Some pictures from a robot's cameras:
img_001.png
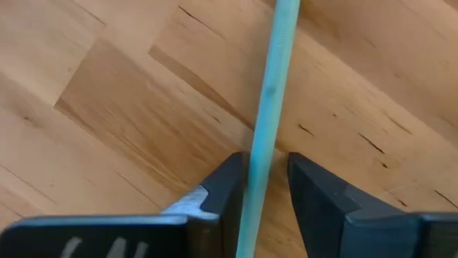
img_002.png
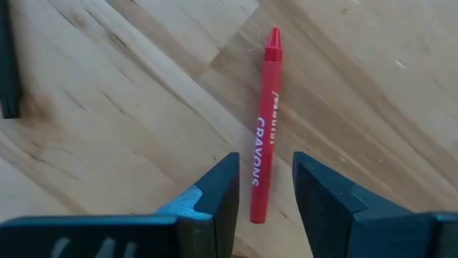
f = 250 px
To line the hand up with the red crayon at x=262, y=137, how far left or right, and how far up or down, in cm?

0.3 cm to the left, then 0.9 cm up

